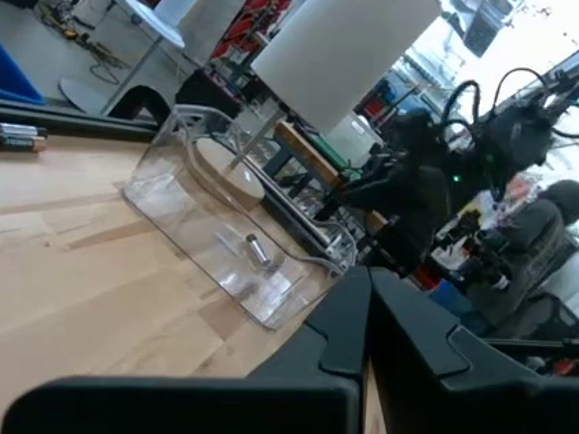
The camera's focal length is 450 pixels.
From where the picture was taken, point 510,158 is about 0.45 meters away.
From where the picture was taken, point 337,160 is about 2.00 meters away.
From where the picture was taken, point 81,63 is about 3.61 meters away.
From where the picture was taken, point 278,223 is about 0.79 meters away.
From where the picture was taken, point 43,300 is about 0.31 meters away.
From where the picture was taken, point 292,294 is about 0.59 meters away.
